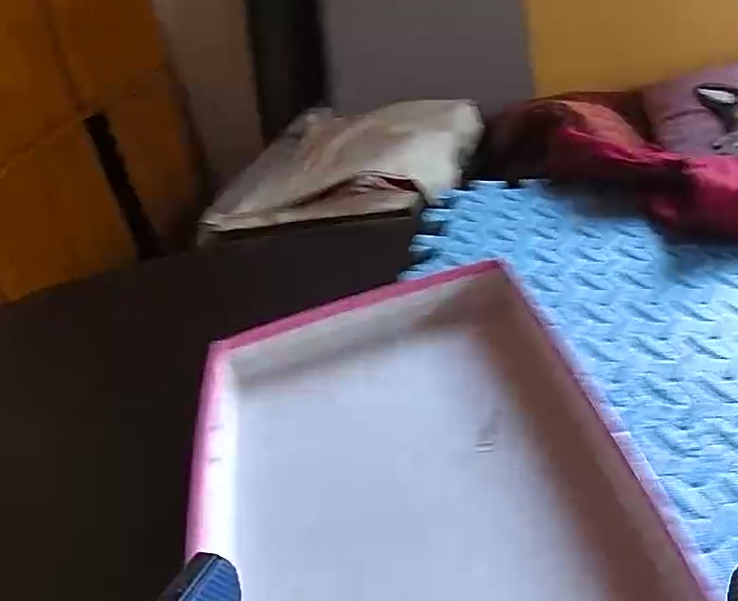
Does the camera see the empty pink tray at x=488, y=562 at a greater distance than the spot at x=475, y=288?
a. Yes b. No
b
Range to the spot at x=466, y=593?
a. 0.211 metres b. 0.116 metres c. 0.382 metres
a
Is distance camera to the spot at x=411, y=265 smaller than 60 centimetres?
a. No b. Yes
b
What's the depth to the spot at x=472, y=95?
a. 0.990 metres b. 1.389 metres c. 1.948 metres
a
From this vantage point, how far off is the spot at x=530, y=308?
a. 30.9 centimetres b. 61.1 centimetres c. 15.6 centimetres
a
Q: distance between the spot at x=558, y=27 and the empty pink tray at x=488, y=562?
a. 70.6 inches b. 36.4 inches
b
